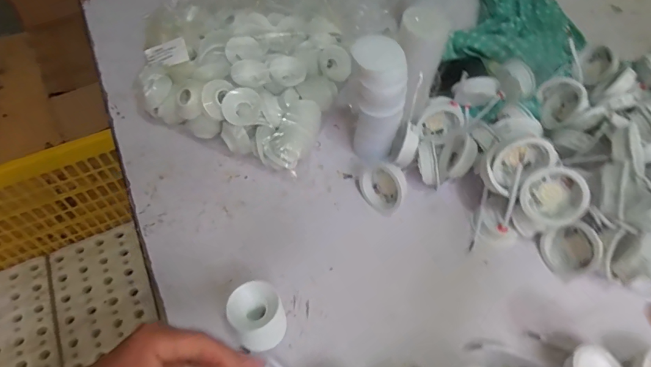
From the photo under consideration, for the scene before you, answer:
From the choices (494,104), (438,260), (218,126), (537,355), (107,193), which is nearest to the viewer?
(537,355)

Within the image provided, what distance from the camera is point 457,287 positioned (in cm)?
52.9

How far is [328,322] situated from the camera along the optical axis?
0.507 metres

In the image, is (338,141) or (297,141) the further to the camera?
(338,141)

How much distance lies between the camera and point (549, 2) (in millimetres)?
827

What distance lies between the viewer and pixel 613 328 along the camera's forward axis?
488mm

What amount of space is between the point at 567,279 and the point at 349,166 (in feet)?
1.075

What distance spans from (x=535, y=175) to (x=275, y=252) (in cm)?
34.5

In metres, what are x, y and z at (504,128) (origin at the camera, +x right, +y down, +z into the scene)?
(0.258, -0.079, 0.593)

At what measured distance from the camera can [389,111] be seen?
1.805 feet

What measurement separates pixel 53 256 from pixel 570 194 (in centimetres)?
140.5

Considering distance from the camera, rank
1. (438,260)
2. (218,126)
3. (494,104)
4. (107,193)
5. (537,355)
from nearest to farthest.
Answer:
(537,355)
(438,260)
(218,126)
(494,104)
(107,193)

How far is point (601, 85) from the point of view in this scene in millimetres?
685

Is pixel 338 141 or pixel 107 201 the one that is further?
pixel 107 201

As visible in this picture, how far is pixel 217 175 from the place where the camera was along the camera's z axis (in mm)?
618

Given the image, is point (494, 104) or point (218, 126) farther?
point (494, 104)

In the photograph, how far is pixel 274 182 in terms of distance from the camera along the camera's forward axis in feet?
2.014

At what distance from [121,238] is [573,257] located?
1267 millimetres

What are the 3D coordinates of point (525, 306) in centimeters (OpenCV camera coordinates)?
(25.0, 15.3, 51.3)

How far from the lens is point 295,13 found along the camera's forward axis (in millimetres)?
757

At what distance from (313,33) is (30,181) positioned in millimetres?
866

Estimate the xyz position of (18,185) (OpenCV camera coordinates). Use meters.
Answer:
(-0.790, 0.005, 1.055)

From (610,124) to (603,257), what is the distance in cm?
18.7
